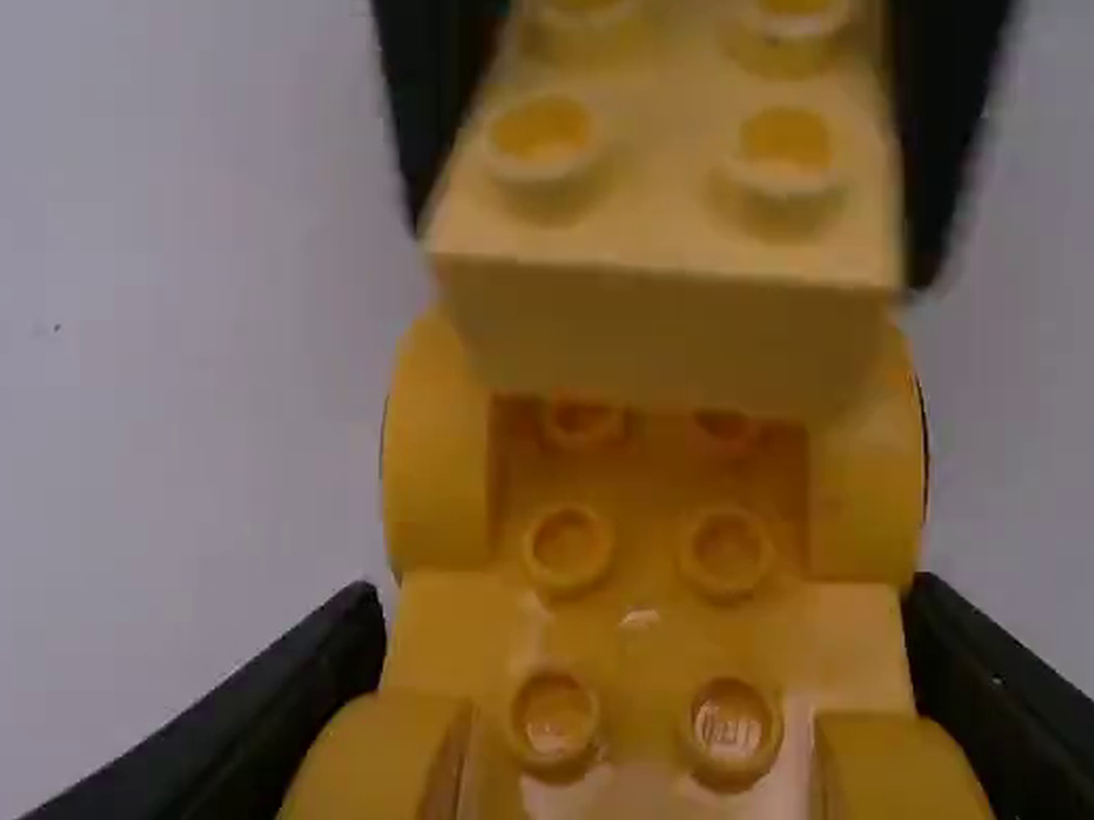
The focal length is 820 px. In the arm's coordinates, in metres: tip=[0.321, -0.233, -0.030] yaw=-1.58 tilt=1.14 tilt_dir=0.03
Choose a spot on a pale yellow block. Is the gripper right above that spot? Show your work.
Pale yellow block: at (672, 289)
Going straight down, the gripper lands at: (640, 625)
Error right in the image ≈ 0.006 m
Error up in the image ≈ 0.007 m
Image right, in the arm's axes = (cos(yaw), sin(yaw)) = (cos(-1.58), sin(-1.58)) = (-0.009, -1.000)
Image up, in the arm's axes = (-sin(yaw), cos(yaw)) = (1.000, -0.009)
Move = error right × image right + error up × image up = 0.006 × (-0.009, -1.000) + 0.007 × (1.000, -0.009) = (0.007, -0.006) m
Target = tip + move = (0.321, -0.233) + (0.007, -0.006) = (0.328, -0.239) m
Length of the move = √(0.007² + (-0.006)²) = 0.009 m
Lined up (within 0.02 m)? 0.009 < 0.02, so yes
